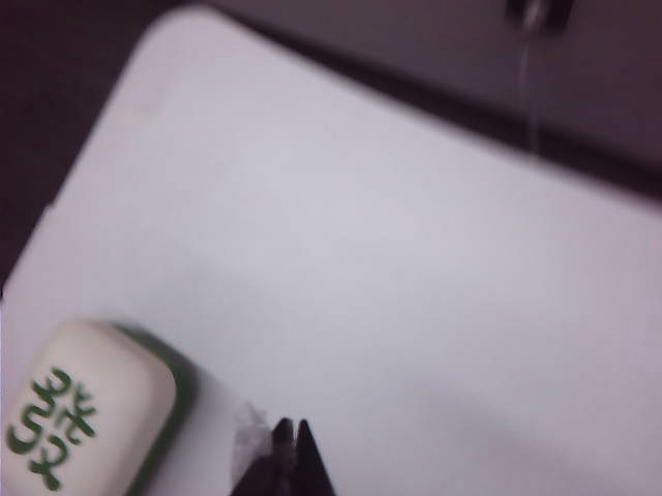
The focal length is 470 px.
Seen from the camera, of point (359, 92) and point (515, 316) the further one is point (359, 92).
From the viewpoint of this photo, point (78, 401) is 26.3 centimetres away.
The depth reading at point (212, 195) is 34.4 centimetres.
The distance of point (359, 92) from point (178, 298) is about 19.2 centimetres.
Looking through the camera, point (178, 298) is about 33.7 centimetres away.
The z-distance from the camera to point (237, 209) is 33.6 centimetres.
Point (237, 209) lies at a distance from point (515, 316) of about 19.7 centimetres.
